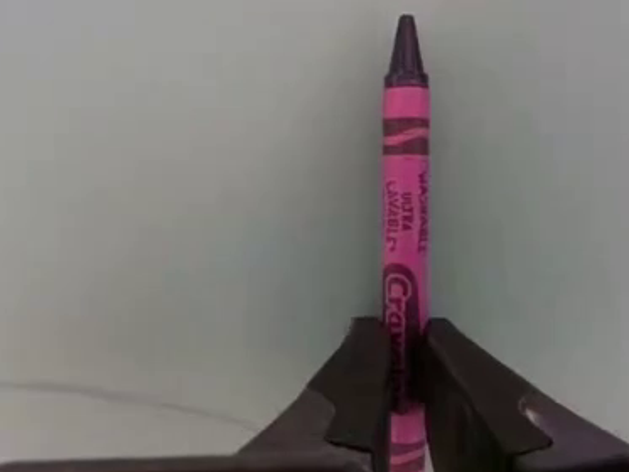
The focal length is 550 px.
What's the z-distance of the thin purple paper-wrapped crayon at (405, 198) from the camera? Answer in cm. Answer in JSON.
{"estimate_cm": 9.5}
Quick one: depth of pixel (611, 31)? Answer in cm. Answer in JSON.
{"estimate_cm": 9.7}
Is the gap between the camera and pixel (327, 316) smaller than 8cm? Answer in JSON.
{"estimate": false}
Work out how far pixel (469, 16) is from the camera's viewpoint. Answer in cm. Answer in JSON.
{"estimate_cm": 9.8}
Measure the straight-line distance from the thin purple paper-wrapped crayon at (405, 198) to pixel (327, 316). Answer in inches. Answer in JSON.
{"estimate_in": 1.1}
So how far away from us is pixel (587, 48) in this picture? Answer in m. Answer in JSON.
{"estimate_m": 0.097}
